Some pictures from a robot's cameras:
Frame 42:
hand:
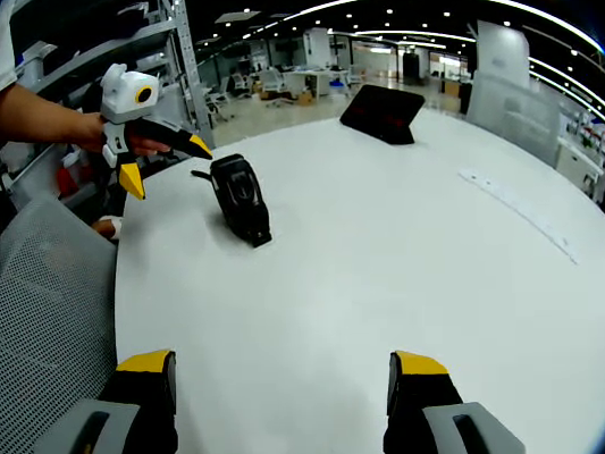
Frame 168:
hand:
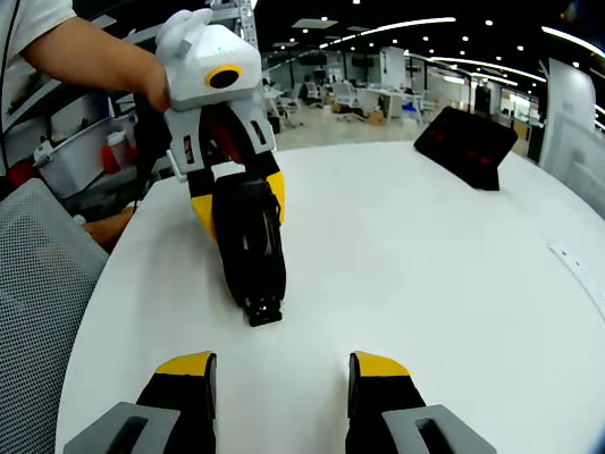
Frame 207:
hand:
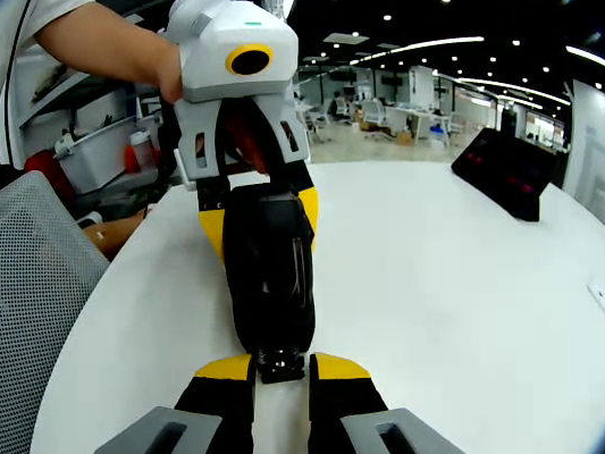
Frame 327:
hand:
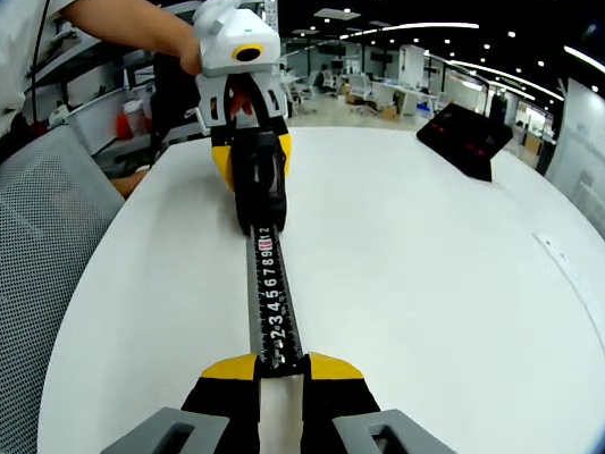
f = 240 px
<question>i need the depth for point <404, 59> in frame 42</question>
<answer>around 448.9 centimetres</answer>
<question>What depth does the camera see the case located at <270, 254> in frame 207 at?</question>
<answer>around 11.7 centimetres</answer>
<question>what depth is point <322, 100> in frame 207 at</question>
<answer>around 530.4 centimetres</answer>
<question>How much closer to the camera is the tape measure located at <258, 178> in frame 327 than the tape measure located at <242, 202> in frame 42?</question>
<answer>5.6 centimetres</answer>
